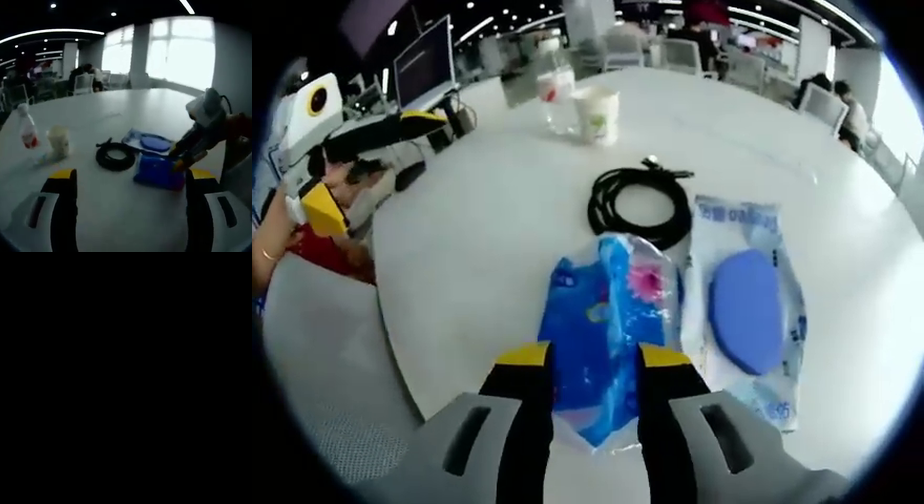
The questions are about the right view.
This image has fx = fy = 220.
Query: How far is it from the white round table located at (472,262) over to the red-labelled bottle located at (554,84) (millimeters)? Leave out the unit.
Result: 286
Query: Could you check which is nearer to the camera, the spot at pixel (618,312) or the red-labelled bottle located at (554,84)?
Result: spot at pixel (618,312)
Query: Roughly how far is the blue tissue pack located at (609,315) from the spot at pixel (736,209) in the actual scene (millimeters)? Leave out the unit.
Result: 160
Query: Measure the straight-line distance from the spot at pixel (449,188) to the paper cup located at (597,114). In millimeters, please. Leave out the unit.
Result: 262
Query: depth check: the white round table located at (472,262) beyond the paper cup located at (597,114)? True or false?
Result: false
Query: Please tell me whether the blue tissue pack located at (609,315) or the spot at pixel (685,411) is farther from the camera.
Result: blue tissue pack located at (609,315)
Query: Relative to the camera, is the spot at pixel (449,188) nearer than the spot at pixel (520,123)? True or false?
Result: true
Query: Am I right that the spot at pixel (708,316) is closer to the camera than the spot at pixel (736,209), or not? True or false?
Result: true
